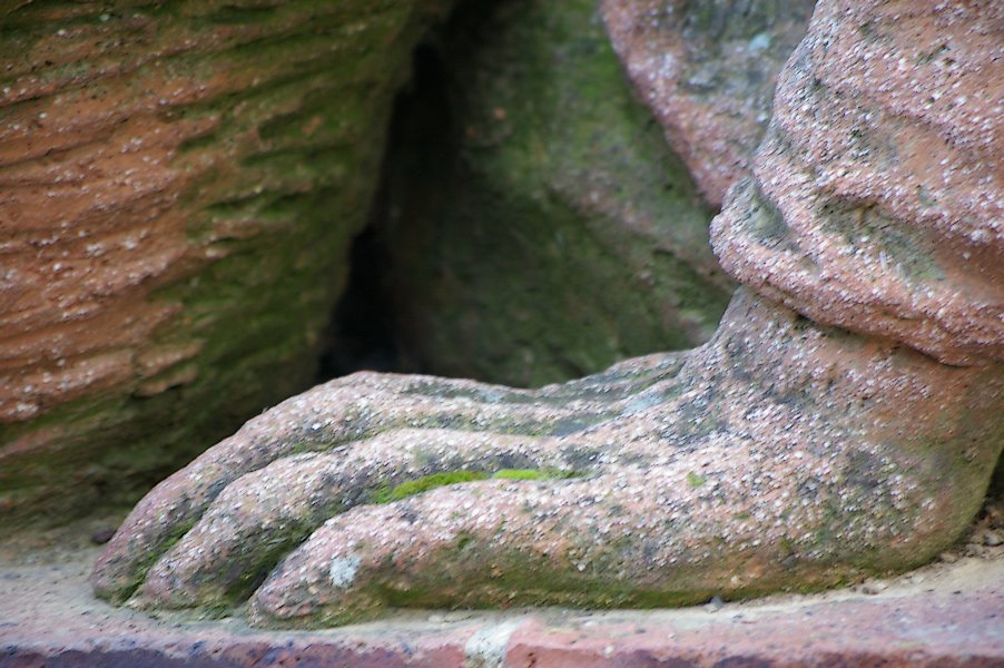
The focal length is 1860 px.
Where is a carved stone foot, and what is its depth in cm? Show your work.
Pixel: (573, 484)
Opposite edges: (106, 551), (994, 438)
Size in the image = √((994 - 106)² + (551 - 438)²) = 895 px
Real size ≈ 26.0 cm
Depth = focal length × real size / size in the image = 1860 × 26.0 / 895 = 54.0 cm
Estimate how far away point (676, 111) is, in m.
0.68
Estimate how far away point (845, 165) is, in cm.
53.3
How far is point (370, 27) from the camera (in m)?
0.68
